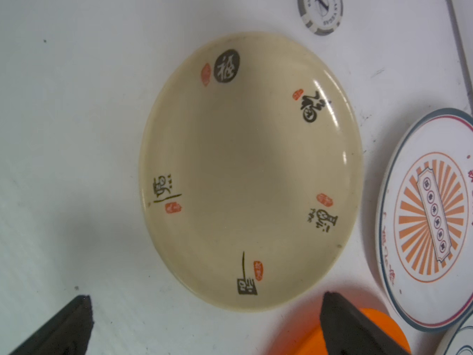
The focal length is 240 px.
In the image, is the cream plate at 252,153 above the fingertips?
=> yes
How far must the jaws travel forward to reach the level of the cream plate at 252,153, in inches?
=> 3.3 inches
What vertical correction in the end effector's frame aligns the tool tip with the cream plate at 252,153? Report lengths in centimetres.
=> up by 2.8 centimetres
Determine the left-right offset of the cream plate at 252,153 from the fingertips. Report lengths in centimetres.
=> right by 3.1 centimetres
